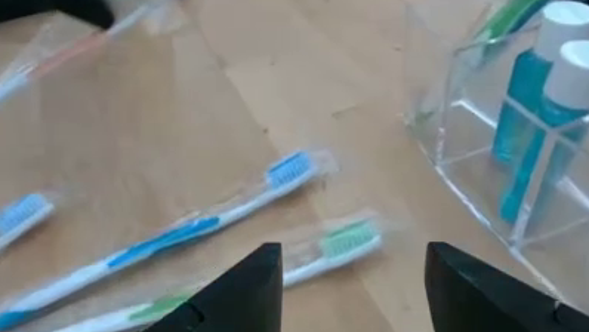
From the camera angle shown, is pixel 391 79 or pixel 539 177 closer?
pixel 539 177

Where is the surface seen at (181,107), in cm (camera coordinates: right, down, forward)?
(-8.3, -4.3, 35.4)

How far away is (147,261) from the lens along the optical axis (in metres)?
0.25

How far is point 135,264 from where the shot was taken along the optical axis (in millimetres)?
253

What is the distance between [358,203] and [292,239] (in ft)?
0.14

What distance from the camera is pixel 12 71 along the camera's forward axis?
1.373 ft

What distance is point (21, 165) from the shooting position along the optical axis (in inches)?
12.76

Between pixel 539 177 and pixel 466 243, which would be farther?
pixel 466 243

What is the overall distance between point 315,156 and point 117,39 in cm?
25.1

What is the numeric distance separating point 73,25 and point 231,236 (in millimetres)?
329

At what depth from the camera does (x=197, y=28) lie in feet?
1.46

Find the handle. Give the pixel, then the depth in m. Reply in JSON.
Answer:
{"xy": [8, 85], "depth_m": 0.402}

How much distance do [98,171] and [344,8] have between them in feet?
0.87

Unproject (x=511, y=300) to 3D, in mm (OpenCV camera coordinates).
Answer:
(34, 21, 74)

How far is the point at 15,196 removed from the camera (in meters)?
0.30

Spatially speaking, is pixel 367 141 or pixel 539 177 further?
pixel 367 141

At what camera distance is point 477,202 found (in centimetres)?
26.2

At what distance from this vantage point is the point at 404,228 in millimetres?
253
